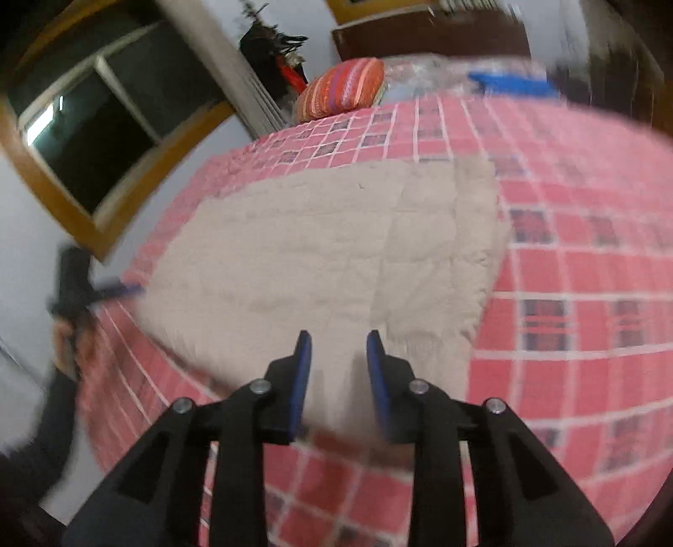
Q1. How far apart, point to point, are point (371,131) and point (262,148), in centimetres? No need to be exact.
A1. 29 centimetres

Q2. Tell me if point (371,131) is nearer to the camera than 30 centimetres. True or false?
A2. False

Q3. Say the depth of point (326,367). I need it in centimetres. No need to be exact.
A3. 16 centimetres

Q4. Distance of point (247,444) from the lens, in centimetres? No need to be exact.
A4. 5 centimetres

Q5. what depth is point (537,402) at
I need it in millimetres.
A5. 106 millimetres

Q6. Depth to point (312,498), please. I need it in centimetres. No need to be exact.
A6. 12 centimetres

